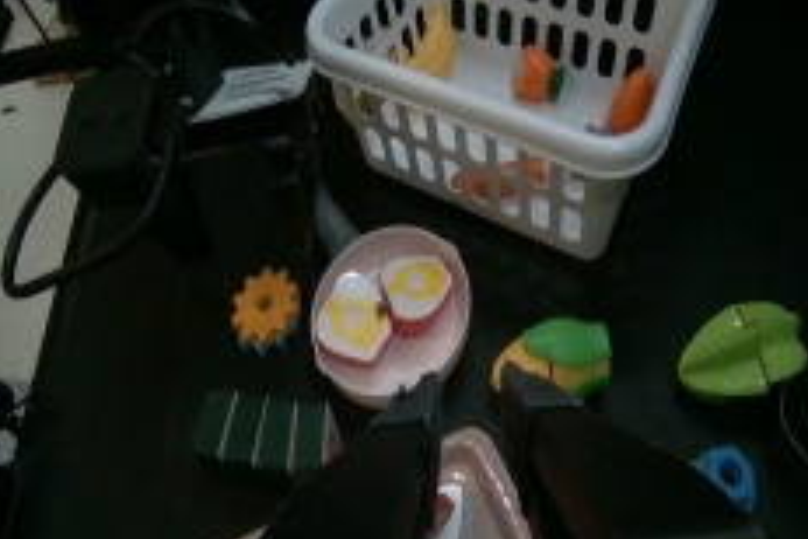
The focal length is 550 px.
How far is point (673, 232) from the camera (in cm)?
46.1
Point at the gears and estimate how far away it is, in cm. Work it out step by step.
Position in the image: (267, 309)
Edges: (232, 309), (299, 309)
Apparent span = 299 − 232 = 67 px
Physical span ≈ 5.5 cm
Depth = focal length × physical span / apparent span = 550 × 5.5 / 67 = 45.1 cm
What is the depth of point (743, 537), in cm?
7.3
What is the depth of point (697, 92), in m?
0.545
